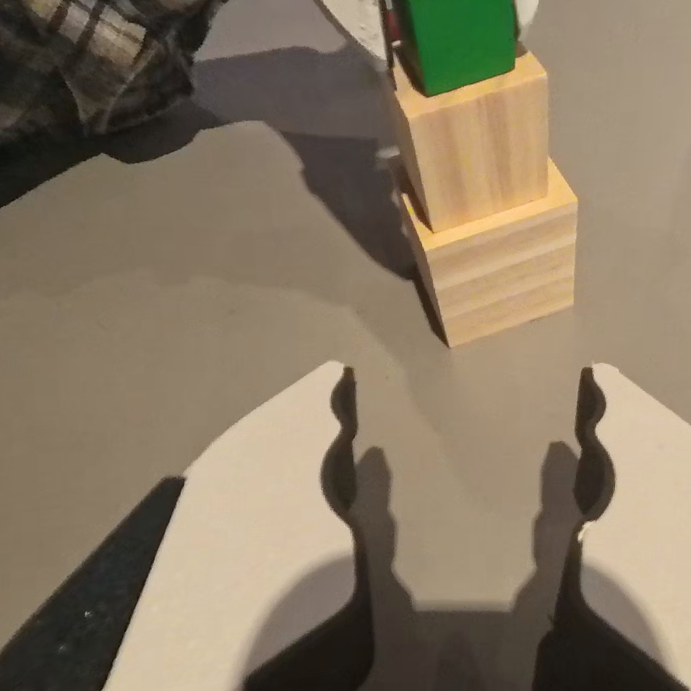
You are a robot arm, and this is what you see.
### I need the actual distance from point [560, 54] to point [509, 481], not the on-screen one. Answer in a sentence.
Point [560, 54] and point [509, 481] sit about 9.9 in from each other.

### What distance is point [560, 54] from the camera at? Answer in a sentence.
Relative to the camera, point [560, 54] sits at a depth of 12.4 in.

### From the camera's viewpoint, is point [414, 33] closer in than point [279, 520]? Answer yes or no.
no

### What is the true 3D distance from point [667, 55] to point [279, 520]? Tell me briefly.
Straight-line distance, point [667, 55] to point [279, 520]: 12.7 in.

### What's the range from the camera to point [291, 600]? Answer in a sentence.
The estimated depth of point [291, 600] from the camera is 2.8 in.

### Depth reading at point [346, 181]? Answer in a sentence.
In this image, the depth of point [346, 181] is roughly 11.7 in.

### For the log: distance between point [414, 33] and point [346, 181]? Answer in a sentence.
Point [414, 33] and point [346, 181] are 6.0 in apart.

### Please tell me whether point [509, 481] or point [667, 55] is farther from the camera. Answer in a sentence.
Between point [509, 481] and point [667, 55], the more distant from the lens is point [667, 55].

